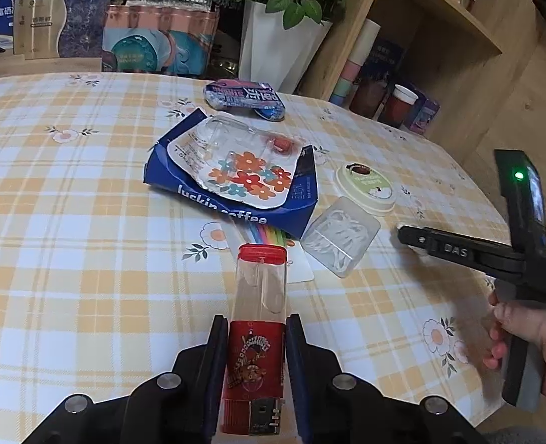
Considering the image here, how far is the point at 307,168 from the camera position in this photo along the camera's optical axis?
29.9 centimetres

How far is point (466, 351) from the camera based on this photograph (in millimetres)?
257

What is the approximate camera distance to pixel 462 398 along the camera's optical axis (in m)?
0.214

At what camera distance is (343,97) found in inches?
25.40

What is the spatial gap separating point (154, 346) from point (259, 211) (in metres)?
0.128

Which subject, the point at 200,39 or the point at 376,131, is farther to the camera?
the point at 376,131

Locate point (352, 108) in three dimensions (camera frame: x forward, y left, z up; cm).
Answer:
(72.3, -20.0, 28.5)

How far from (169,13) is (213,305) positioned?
46.8 cm

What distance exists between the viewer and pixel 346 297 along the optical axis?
0.836 feet

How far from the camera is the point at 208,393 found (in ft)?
0.236

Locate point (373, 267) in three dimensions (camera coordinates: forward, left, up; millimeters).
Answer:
(294, -101, -44)

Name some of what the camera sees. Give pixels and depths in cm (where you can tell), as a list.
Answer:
- flower-printed clear tray [242, 161]
- clear plastic box [340, 236]
- blue coffee bag [298, 211]: 24.7 cm
- blue-pink wrapper [245, 98]: 43.6 cm
- checked counter [31, 211]: 20.2 cm
- yogurt lid [365, 183]: 37.0 cm

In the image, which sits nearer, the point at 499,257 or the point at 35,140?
the point at 499,257

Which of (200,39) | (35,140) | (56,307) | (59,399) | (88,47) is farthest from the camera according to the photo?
(88,47)

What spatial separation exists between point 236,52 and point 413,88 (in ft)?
1.669

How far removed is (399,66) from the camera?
35.42 inches

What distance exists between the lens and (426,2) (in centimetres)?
57.0

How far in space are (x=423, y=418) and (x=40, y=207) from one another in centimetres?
28.5
